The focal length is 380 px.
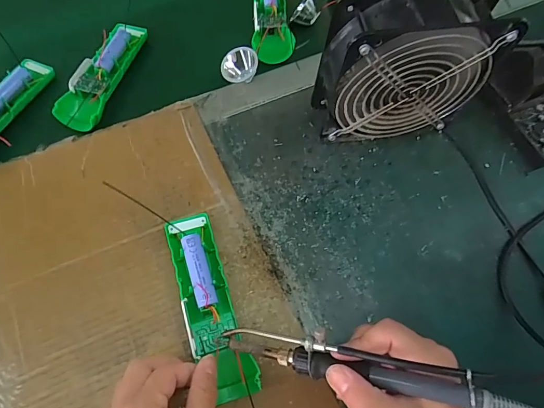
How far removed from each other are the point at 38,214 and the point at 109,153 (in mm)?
90

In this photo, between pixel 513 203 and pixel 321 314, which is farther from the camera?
pixel 513 203

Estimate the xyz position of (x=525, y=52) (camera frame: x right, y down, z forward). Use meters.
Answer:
(0.233, -0.141, 0.370)

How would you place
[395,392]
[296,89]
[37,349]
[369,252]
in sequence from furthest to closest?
[296,89] → [369,252] → [37,349] → [395,392]

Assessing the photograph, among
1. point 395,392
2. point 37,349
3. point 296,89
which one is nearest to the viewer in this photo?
point 395,392

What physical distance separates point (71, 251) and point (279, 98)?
0.269 m

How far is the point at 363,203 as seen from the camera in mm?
393

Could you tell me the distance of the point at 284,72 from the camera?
0.436m

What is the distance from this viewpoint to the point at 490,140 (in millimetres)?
408

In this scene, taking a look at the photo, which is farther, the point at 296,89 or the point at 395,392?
the point at 296,89

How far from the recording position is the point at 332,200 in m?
0.393

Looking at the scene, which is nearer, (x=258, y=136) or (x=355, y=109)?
(x=355, y=109)

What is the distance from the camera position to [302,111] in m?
0.424

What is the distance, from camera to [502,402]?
9.16 inches

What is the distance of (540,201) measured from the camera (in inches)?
15.78

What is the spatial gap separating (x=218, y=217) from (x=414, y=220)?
0.195 meters

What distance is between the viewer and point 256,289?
0.347 metres

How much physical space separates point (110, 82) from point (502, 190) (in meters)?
0.429

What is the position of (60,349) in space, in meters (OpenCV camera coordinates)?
(-0.181, 0.125, 0.312)

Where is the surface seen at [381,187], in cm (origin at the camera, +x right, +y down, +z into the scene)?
(11.2, -1.7, 39.9)

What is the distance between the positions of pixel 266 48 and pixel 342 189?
0.198 metres

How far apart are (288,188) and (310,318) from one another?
0.130 m

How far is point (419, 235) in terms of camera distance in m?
0.384
